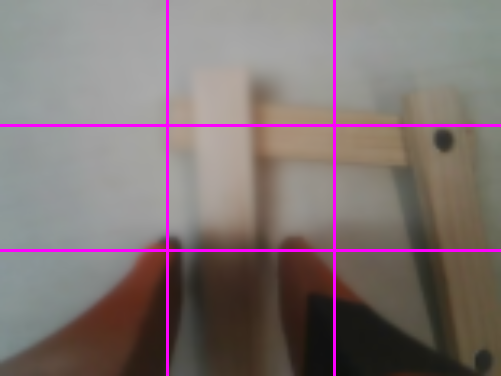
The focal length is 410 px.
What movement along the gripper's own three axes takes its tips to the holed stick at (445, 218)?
Right by 0.070 meters, up by 0.004 meters and forward by 0.022 meters

